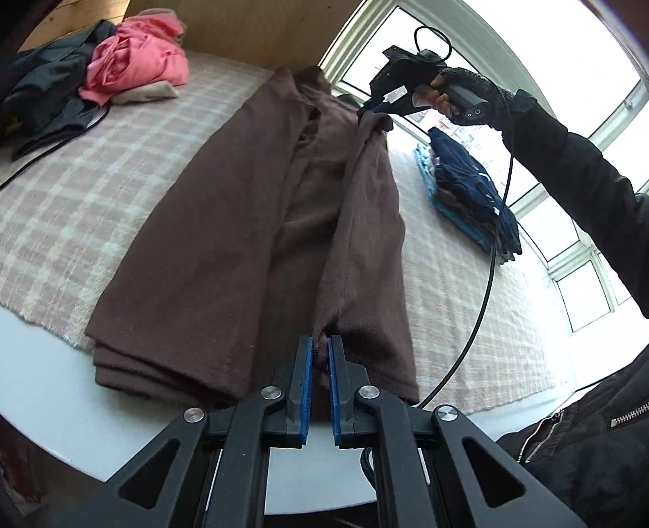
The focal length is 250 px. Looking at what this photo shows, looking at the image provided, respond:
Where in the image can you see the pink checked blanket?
(71, 195)

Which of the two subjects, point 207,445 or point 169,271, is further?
point 169,271

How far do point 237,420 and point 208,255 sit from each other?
0.136 m

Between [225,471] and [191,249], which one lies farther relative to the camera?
[191,249]

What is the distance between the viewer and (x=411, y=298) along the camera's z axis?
0.291m

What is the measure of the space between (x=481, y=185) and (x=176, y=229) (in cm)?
54.0

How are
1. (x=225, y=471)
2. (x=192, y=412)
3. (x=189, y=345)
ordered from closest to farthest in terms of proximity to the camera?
1. (x=225, y=471)
2. (x=192, y=412)
3. (x=189, y=345)

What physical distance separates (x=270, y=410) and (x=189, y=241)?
14.3 centimetres

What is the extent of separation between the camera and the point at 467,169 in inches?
18.40

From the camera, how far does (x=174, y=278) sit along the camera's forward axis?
15.4 cm

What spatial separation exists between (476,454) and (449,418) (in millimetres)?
15

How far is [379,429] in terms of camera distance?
5.9 centimetres

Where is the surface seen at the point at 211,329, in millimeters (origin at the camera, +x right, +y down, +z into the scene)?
(-76, 44, 153)

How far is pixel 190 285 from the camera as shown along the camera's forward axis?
0.522 feet

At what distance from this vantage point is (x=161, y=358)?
0.410 feet

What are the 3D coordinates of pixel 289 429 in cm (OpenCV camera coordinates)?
(-1.0, 4.9, 6.3)

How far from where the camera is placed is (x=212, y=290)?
0.166 meters

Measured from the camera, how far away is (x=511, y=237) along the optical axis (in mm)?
475
